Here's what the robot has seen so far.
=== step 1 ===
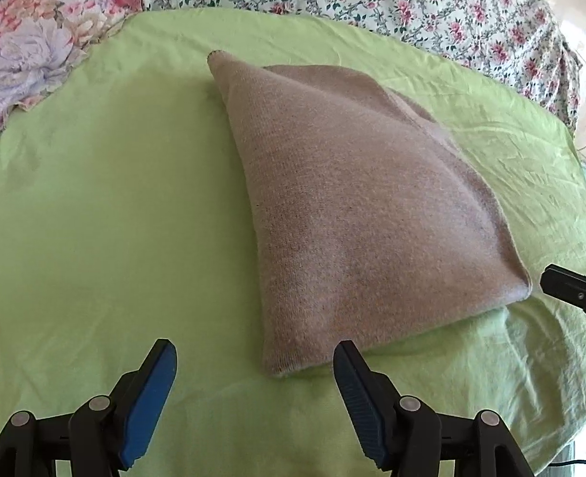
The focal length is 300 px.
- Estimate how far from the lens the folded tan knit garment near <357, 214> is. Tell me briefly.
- Around 154 millimeters.
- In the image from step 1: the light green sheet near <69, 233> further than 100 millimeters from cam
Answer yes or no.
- yes
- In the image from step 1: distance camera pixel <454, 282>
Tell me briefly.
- Close to 161 millimeters.
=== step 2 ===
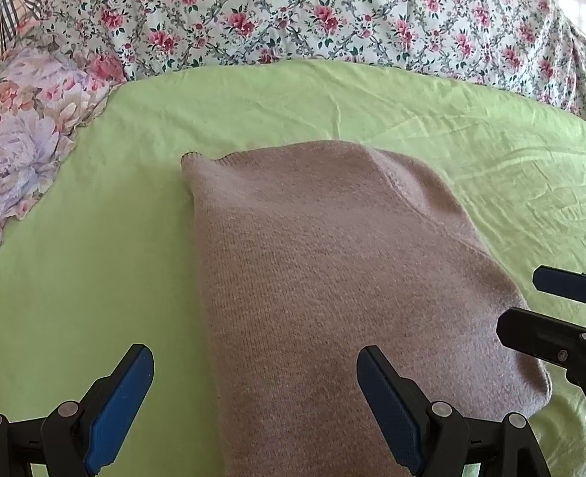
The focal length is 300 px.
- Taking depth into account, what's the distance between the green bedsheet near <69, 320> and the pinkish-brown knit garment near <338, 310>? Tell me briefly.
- Looks like 219 millimeters.
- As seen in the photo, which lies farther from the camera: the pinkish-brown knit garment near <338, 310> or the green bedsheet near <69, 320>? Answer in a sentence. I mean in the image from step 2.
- That's the green bedsheet.
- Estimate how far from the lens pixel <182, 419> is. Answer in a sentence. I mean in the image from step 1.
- The camera is 115 millimeters from pixel <182, 419>.
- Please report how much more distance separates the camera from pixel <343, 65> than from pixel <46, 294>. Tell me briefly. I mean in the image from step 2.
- 241 millimeters behind.
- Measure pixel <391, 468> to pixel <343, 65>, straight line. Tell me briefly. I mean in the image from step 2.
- 536 millimeters or so.
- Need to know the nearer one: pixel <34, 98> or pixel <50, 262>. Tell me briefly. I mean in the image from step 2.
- pixel <50, 262>
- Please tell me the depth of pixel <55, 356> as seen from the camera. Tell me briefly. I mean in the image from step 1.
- About 114 millimeters from the camera.
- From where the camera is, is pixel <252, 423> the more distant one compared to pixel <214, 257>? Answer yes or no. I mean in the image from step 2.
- no
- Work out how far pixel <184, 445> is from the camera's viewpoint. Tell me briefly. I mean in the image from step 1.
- About 107 millimeters from the camera.
